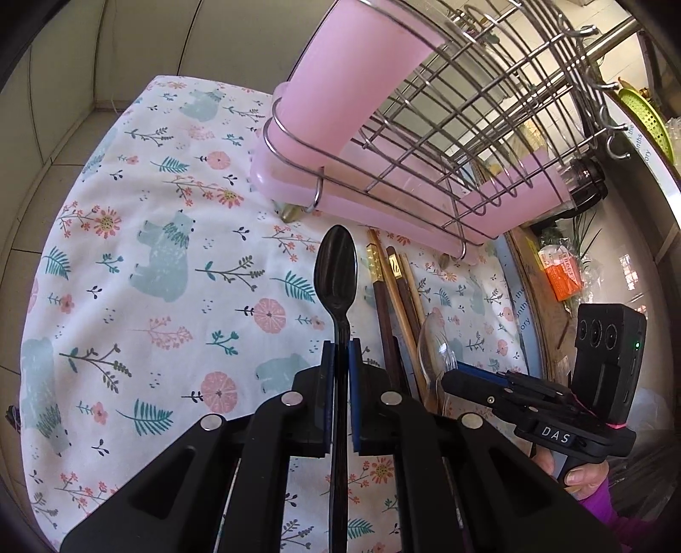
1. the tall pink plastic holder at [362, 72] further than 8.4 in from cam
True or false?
false
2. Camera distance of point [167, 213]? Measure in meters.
0.142 m
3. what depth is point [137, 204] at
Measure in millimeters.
130 mm
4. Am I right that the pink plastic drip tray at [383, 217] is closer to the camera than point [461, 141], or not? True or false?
true
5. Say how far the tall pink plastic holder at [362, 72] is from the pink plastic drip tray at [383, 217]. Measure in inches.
4.7 in
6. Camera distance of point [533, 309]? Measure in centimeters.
36.8 cm
